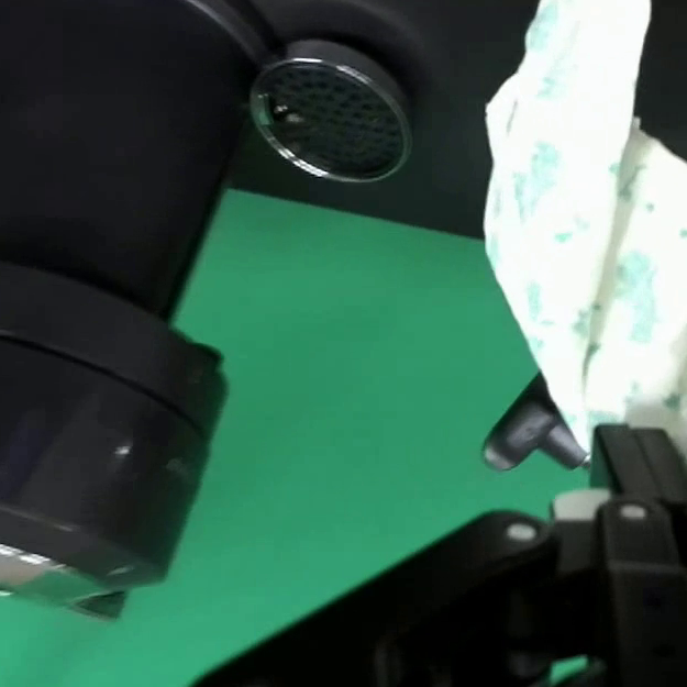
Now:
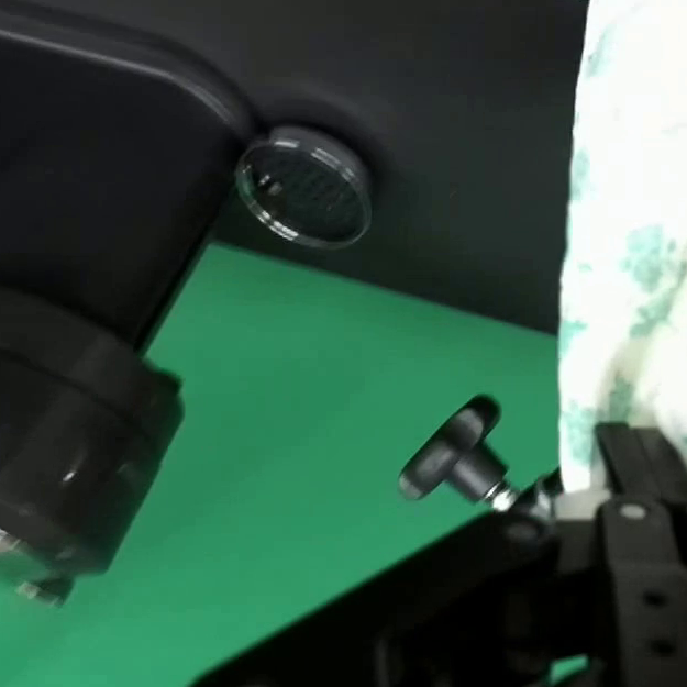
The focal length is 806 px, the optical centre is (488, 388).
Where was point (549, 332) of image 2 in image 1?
hidden
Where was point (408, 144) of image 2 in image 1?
[448, 50]
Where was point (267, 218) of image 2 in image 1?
[290, 154]
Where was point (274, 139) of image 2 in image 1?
[292, 56]
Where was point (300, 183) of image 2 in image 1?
[327, 107]
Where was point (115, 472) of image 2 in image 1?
[162, 468]
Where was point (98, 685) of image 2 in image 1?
[157, 675]
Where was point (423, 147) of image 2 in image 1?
[467, 53]
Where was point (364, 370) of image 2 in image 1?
[401, 316]
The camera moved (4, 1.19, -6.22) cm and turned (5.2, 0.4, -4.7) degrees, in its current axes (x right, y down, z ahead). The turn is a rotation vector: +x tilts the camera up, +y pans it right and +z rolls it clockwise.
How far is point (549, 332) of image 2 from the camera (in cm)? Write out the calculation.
In image 1: hidden, so can't triangulate
Depth ≈ 64.9 cm
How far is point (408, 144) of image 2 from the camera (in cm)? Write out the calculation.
In image 1: (448, 50)
Lens distortion: small
Without the rotation = (448, 50) rotated by (-5.2, -0.4, 4.7) degrees = (468, 131)
Disparity in x = 468 - 408 = 60 px
Pixels from centre = 468 - 488 = -20 px
Depth = (focal length × move right - pixels from centre × move ahead) / disparity = (806 × 4 - (-20) × (-6.22)) / 60 = (3224 - 124.4) / 60 = 3099.6 / 60 = 51.7 cm
